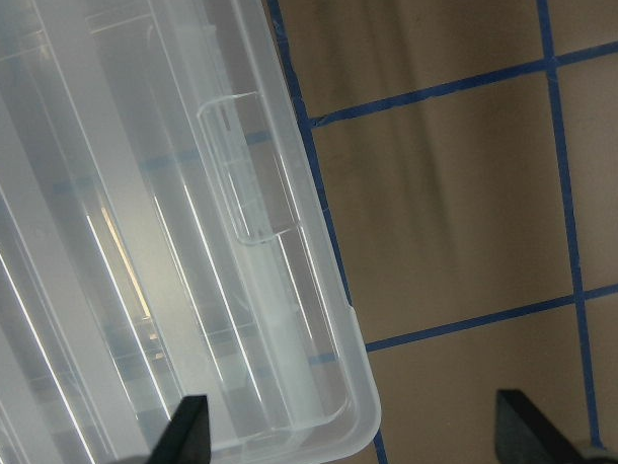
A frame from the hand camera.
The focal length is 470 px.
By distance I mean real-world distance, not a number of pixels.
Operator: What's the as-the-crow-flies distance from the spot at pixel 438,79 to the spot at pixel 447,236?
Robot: 15.2 cm
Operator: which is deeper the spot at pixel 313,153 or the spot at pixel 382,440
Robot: The spot at pixel 382,440
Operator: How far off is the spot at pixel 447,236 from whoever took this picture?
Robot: 47.1 cm
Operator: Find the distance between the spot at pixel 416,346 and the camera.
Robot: 49.8 cm
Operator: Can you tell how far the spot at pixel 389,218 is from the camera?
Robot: 46.6 cm
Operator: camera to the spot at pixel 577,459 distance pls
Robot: 10.9 cm
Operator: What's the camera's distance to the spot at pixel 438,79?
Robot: 43.8 cm
